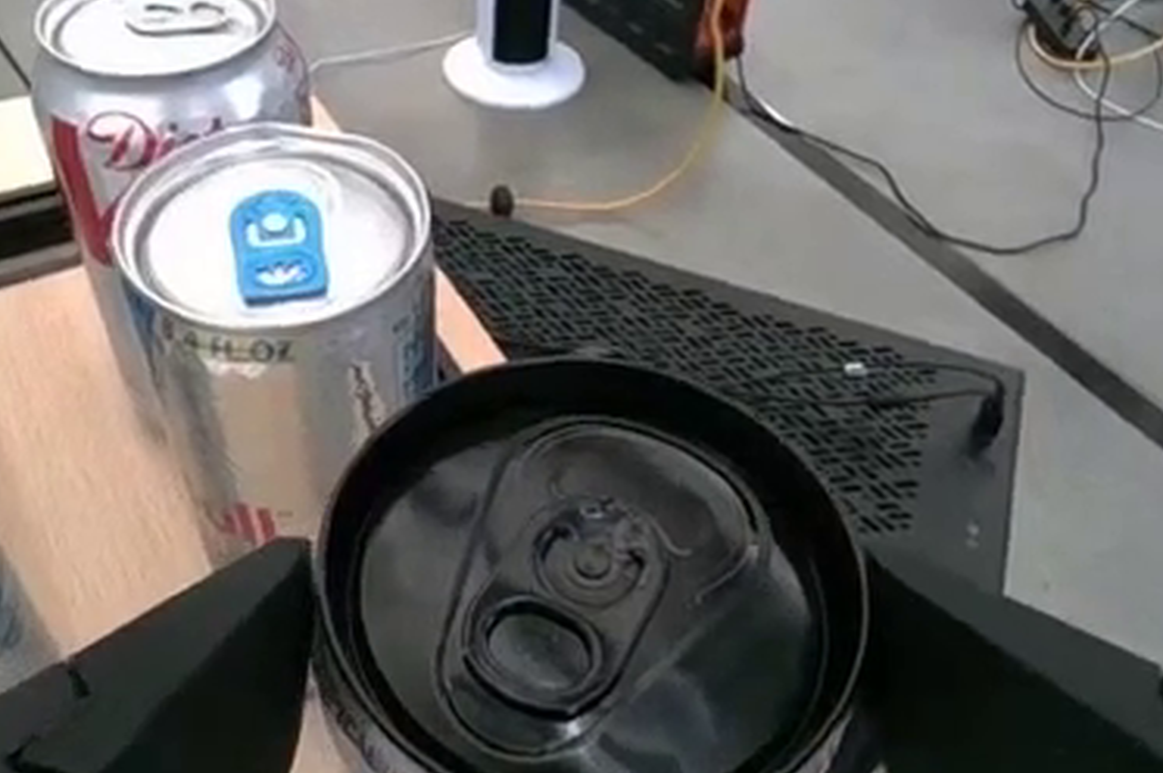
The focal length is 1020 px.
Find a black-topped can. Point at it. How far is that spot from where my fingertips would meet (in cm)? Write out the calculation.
Where the fingertips would meet: pixel (594, 585), depth ≈ 10.9 cm
Black-topped can: pixel (593, 590), depth ≈ 9.7 cm
Ahead = object depth - fingertip depth = 9.7 - 10.9 = -1.2 cm
Right of the fingertips ≈ -0.1 cm
Down from the fingertips ≈ -0.1 cm
Distance = √(ahead² + right² + down²) = √((-1.2)² + (-0.1)² + (-0.1)²) = 1.2 cm
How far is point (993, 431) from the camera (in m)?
0.76
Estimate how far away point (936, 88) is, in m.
2.39
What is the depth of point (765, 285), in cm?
186.3
